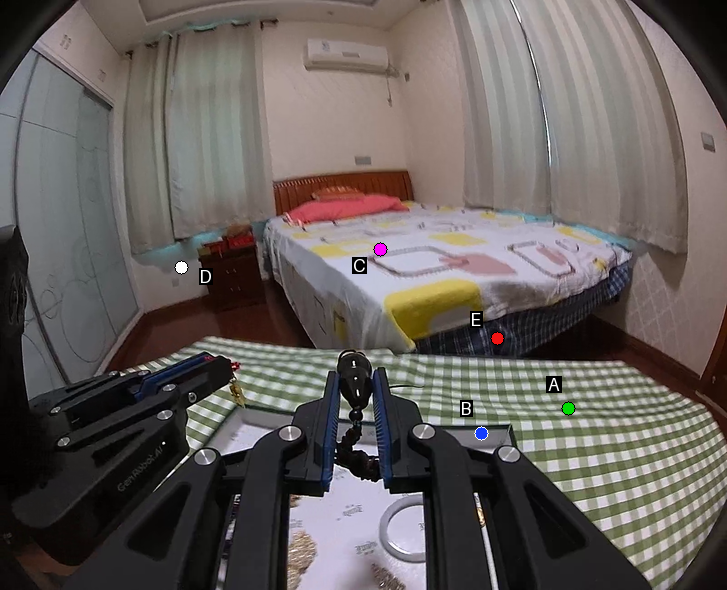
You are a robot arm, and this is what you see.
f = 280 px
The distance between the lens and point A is 285 mm.
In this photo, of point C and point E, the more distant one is point C.
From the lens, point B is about 252 mm away.
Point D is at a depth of 2110 mm.
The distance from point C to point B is 671 mm.
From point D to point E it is 2452 mm.
